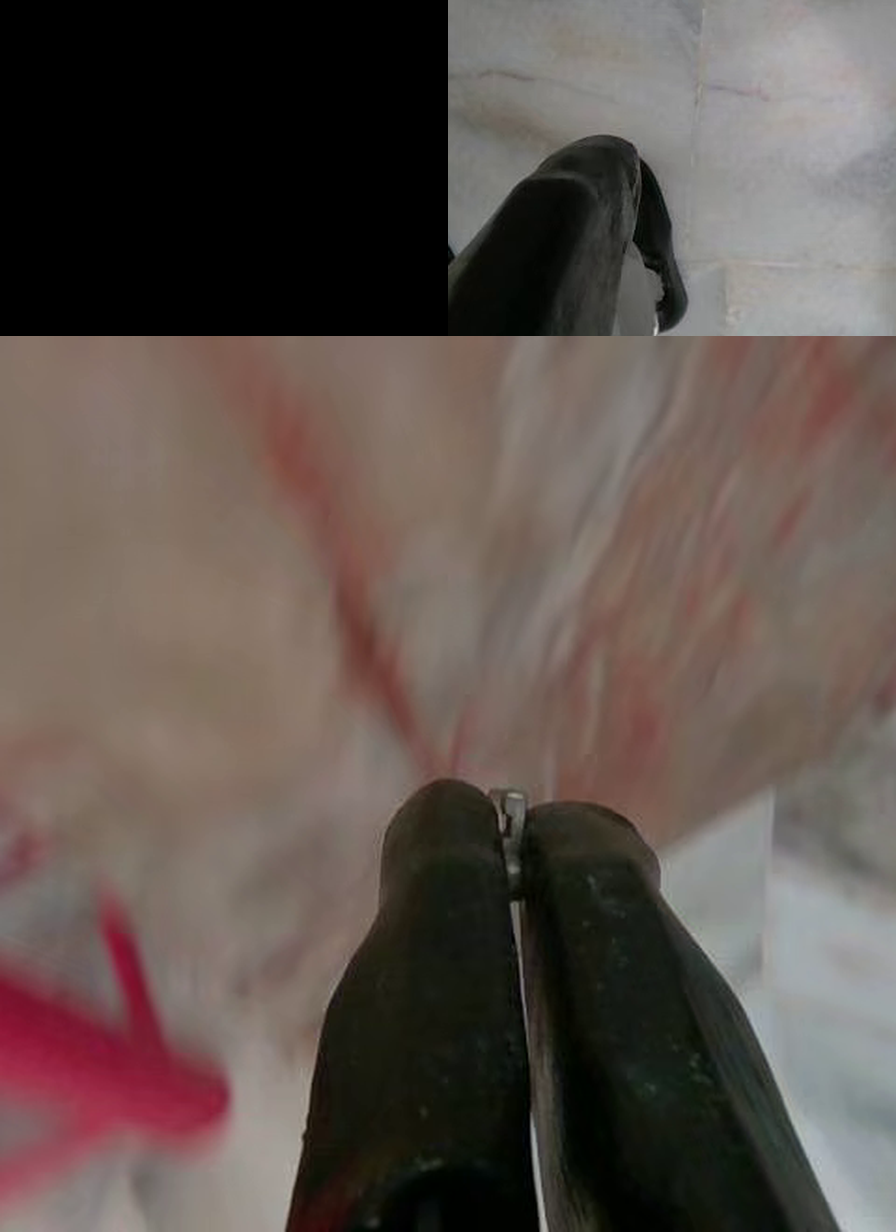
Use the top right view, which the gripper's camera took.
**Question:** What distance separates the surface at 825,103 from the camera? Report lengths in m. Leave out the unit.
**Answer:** 0.608

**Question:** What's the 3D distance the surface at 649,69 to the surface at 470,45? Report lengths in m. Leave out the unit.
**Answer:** 0.188

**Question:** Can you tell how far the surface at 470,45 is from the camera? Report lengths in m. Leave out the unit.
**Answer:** 0.642

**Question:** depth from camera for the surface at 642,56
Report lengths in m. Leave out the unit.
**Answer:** 0.623

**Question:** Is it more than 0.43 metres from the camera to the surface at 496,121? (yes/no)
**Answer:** Yes.

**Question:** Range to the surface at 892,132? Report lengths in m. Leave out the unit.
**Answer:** 0.604

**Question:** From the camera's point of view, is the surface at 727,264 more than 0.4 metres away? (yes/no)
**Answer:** Yes.

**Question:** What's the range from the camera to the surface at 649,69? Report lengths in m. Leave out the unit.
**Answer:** 0.624

